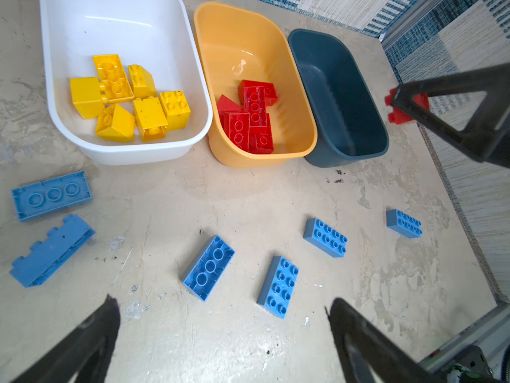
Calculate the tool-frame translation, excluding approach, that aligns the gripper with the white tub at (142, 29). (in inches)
5.2 in to the left / 5.5 in up

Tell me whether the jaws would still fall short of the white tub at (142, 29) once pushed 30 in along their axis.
No

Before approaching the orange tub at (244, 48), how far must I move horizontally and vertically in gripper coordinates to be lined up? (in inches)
1.2 in to the right / 4.8 in up

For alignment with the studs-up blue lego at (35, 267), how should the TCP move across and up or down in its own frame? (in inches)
6.5 in to the left / 2.1 in down

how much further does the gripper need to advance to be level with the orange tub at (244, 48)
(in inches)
15.4 in

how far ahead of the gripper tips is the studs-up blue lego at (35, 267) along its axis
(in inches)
2.8 in

